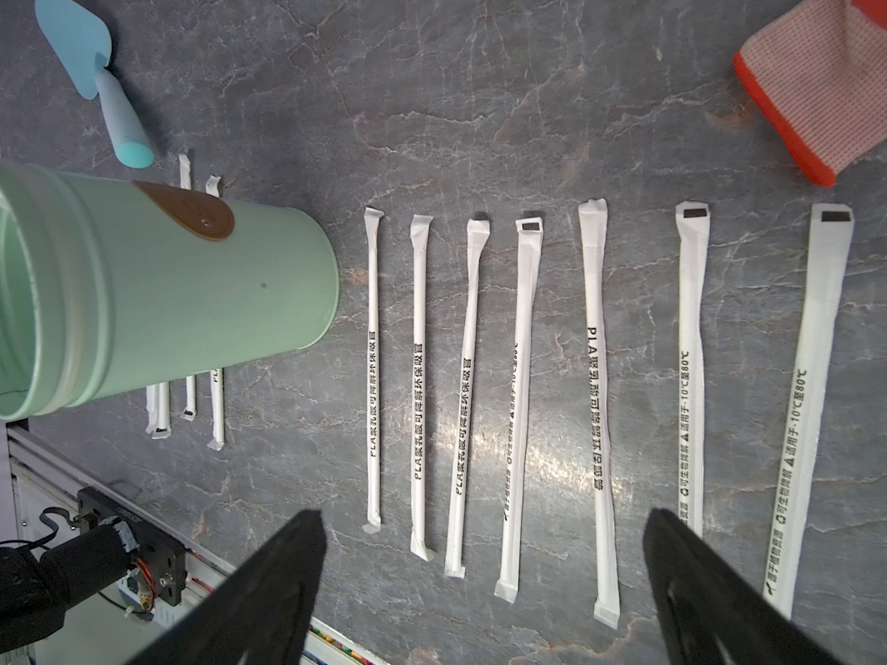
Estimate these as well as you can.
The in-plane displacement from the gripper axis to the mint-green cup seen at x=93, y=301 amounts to 16.2cm left and 2.5cm up.
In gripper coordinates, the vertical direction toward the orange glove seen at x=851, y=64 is up.
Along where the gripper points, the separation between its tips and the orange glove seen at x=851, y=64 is 12.4cm.
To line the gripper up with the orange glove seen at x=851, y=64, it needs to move 15.4cm right.
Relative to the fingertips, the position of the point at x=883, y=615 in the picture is lower.
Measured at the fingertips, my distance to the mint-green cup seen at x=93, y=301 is 18.1cm.
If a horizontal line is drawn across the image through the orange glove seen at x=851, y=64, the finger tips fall below it.
